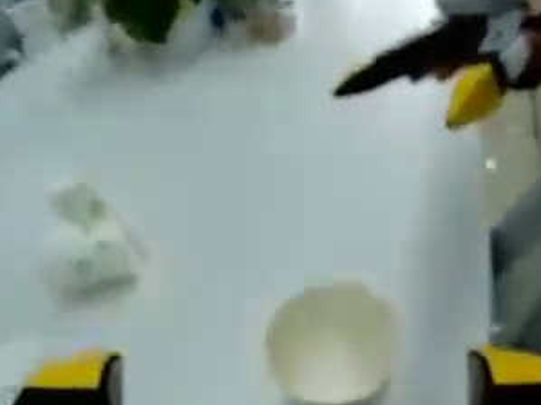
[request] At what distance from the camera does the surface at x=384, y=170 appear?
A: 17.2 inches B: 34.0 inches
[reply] A
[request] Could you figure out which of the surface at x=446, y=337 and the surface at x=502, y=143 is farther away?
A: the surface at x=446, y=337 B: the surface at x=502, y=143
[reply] B
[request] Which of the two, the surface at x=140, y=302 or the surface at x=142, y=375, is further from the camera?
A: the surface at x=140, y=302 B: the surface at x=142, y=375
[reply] A
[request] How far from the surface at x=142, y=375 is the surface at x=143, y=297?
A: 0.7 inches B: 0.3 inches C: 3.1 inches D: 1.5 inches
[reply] C
